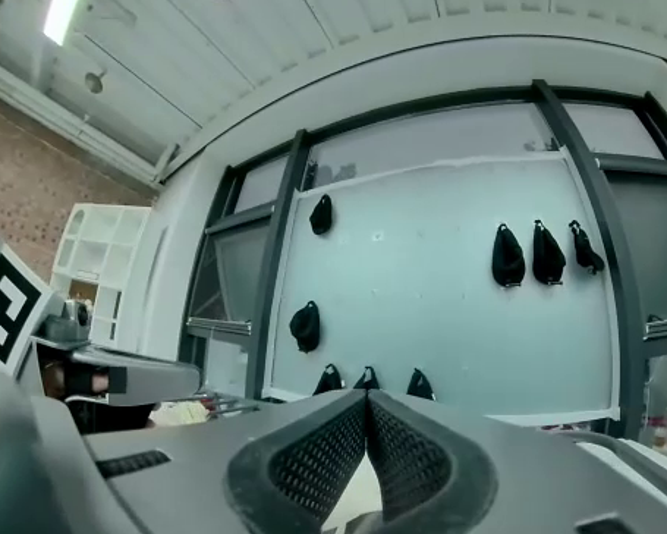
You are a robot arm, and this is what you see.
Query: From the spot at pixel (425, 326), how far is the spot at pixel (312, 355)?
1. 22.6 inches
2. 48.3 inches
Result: 1
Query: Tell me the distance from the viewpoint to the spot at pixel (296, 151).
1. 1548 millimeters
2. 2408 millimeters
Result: 1
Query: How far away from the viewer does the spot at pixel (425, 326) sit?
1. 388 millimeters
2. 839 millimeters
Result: 2
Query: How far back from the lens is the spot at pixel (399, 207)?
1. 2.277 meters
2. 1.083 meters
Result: 2
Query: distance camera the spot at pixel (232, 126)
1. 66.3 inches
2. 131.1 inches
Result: 1
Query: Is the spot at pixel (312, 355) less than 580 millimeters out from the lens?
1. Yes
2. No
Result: 2
